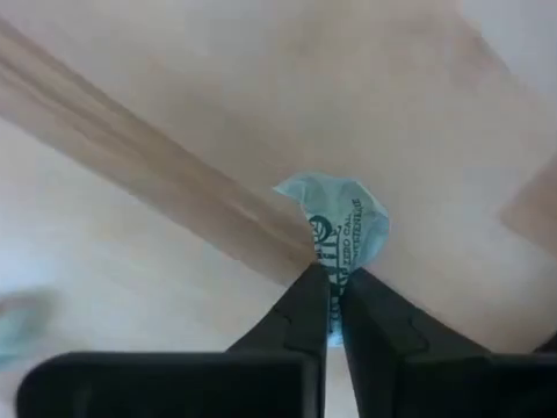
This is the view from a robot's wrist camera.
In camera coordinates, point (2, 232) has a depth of 10.6 centimeters.
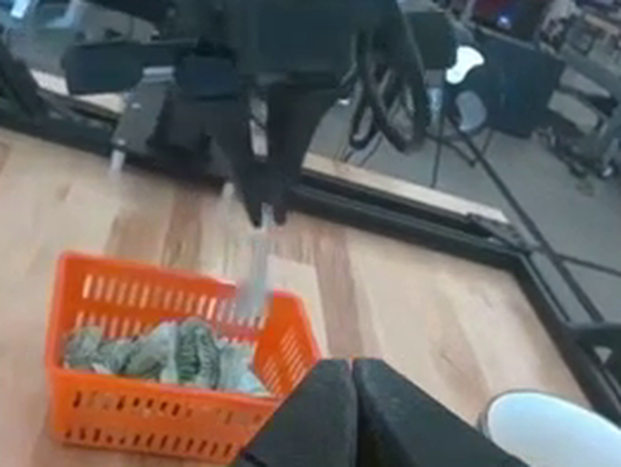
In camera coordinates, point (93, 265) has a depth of 45.4 centimeters.
